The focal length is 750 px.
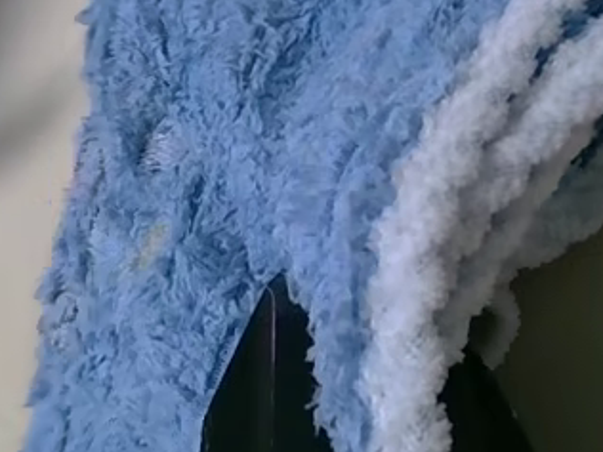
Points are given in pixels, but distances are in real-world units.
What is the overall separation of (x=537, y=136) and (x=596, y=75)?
0.033 feet

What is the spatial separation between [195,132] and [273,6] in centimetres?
2.6

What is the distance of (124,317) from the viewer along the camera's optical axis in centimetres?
13.6

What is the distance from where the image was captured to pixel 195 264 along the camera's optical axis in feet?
0.414

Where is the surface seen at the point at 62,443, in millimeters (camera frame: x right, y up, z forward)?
(-47, -43, 145)

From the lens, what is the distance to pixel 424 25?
10.1 centimetres

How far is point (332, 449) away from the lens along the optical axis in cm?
8.0

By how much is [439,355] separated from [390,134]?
1.11 inches

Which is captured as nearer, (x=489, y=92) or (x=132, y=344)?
(x=489, y=92)

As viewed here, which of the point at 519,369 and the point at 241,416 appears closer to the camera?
the point at 241,416

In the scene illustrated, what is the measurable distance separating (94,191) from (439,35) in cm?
8.2

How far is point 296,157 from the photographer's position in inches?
4.28

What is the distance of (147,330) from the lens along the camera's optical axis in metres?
0.131

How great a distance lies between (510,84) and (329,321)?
0.114 feet

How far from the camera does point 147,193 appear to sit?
139mm

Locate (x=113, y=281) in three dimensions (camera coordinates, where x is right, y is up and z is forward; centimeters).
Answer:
(-3.6, -1.1, 14.1)

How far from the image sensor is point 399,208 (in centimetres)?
8.8

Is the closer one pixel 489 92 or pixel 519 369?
pixel 489 92

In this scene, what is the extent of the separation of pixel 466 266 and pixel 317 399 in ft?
0.080

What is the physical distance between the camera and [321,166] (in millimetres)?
102

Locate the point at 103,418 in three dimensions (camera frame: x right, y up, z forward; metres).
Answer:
(-0.036, -0.035, 0.136)
